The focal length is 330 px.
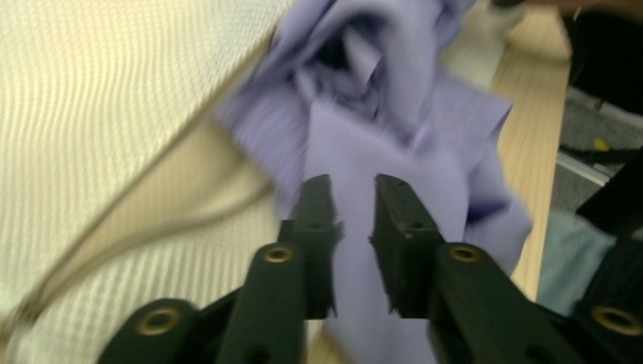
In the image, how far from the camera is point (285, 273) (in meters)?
0.06

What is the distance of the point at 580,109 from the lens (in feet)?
4.74

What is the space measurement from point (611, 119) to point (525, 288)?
1766 millimetres

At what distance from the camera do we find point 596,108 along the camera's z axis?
1471 millimetres

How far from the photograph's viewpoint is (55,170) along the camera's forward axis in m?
0.15

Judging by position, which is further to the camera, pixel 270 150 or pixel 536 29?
pixel 536 29

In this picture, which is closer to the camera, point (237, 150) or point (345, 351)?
point (345, 351)

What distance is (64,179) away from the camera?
14.5cm

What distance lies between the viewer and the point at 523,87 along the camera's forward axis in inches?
10.51

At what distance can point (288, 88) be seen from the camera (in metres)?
0.16

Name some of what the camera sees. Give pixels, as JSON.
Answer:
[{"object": "cloth", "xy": [395, 152]}]

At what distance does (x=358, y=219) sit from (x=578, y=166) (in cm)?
148.4

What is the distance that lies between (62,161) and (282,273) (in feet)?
0.47

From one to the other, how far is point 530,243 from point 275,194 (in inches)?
6.13

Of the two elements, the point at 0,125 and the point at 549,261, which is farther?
the point at 549,261

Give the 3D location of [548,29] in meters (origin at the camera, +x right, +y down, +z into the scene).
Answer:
(0.221, -0.149, 0.318)

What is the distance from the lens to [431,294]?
7.1cm

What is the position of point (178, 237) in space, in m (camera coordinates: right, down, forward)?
(-0.063, 0.024, 0.144)
